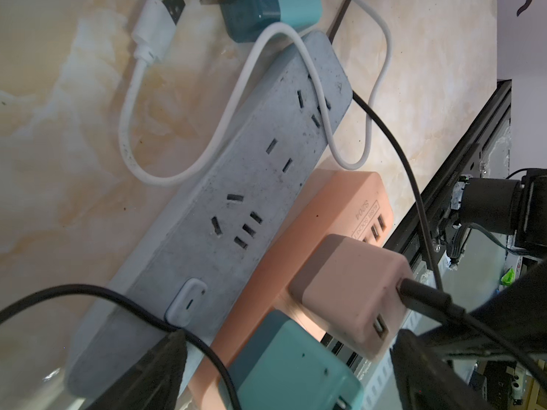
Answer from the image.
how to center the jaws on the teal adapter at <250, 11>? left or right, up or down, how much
Left by 1.5 centimeters and up by 11.1 centimeters
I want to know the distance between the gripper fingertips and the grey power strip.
About 4.9 centimeters
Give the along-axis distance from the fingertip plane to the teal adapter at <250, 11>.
About 7.0 centimeters
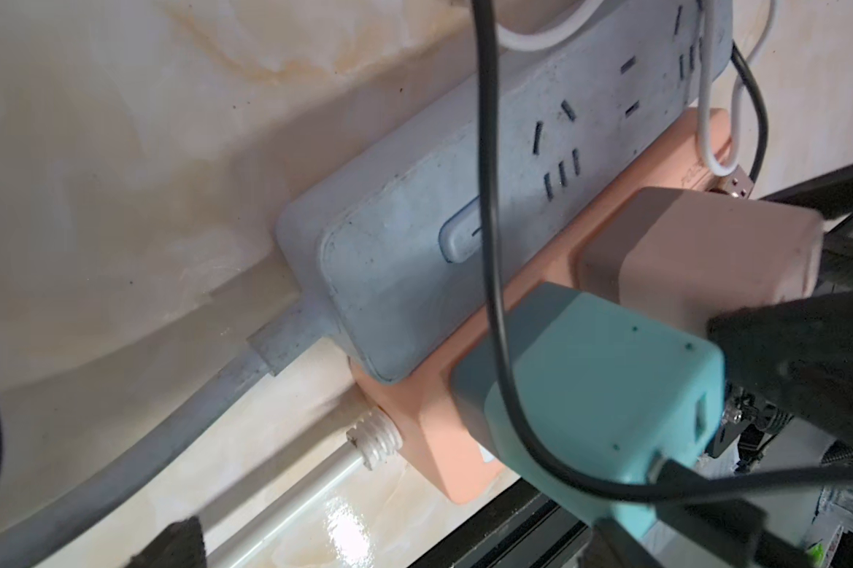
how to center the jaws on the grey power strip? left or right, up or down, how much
Left by 0.1 centimeters and up by 5.0 centimeters
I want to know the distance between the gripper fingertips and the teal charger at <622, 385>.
About 5.7 centimeters
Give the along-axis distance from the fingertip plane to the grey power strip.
About 3.4 centimeters
